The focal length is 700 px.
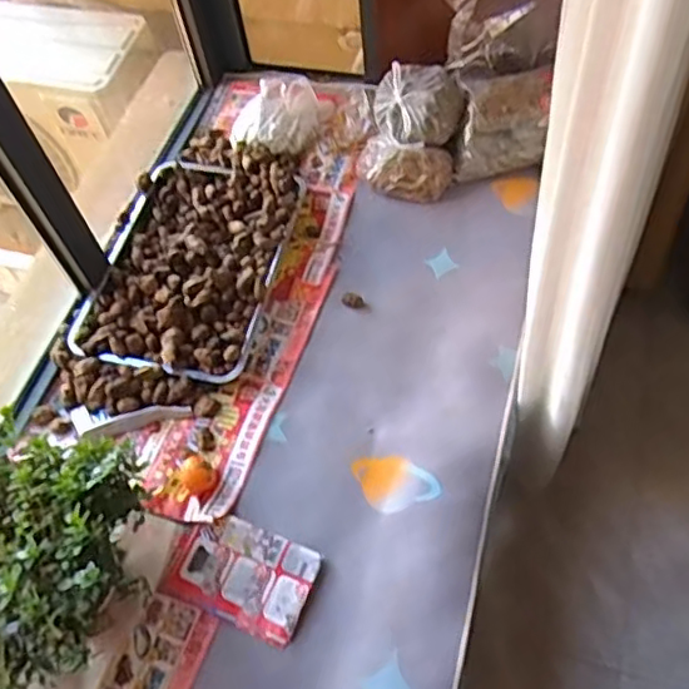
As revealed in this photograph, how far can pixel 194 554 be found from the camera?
110.9 cm

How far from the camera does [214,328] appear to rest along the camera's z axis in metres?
1.31

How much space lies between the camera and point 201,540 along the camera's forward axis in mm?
1116

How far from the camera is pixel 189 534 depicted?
3.677 feet

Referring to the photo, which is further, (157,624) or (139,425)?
(139,425)

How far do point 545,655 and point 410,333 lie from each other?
62.9cm

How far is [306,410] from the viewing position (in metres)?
1.26

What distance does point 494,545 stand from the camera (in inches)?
53.45

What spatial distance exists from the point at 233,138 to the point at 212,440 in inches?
28.76

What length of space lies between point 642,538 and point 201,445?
86.3 cm

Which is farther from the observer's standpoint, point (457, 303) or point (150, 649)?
point (457, 303)

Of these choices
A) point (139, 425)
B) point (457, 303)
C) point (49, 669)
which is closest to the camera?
point (49, 669)

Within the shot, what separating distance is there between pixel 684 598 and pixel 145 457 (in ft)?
3.34

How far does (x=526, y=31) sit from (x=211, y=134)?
0.73 meters

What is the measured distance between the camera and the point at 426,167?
1452mm

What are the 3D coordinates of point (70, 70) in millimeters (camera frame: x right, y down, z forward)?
(-835, -835, 2150)

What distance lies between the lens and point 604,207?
79.2cm

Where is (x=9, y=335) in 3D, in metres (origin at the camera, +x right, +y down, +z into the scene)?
(-0.690, -0.019, 1.450)

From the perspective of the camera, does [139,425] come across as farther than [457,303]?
No

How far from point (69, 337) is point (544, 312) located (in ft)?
2.81

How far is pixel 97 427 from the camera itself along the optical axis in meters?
1.24

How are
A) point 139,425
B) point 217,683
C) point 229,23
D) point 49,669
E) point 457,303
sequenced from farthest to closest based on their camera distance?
point 229,23 → point 457,303 → point 139,425 → point 217,683 → point 49,669

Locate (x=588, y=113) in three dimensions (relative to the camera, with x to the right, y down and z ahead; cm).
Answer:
(26.5, -25.1, 76.5)
